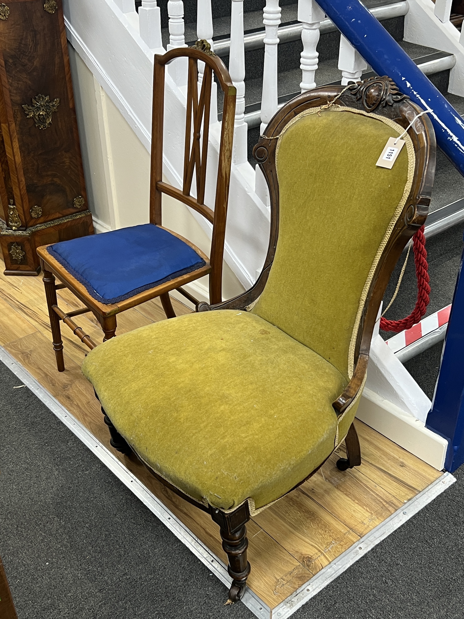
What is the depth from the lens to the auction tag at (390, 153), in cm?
133.4
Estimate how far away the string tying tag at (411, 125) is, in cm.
131.1
